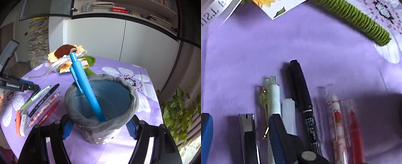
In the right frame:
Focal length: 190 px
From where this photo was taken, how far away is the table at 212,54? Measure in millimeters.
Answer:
148 mm
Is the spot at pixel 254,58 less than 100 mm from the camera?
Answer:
nope
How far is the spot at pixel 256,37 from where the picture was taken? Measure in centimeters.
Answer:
17.4 cm
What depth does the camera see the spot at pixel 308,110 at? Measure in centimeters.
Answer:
15.1 cm
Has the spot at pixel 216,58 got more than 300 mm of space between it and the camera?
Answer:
nope
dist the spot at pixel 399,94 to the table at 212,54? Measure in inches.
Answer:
8.5 in
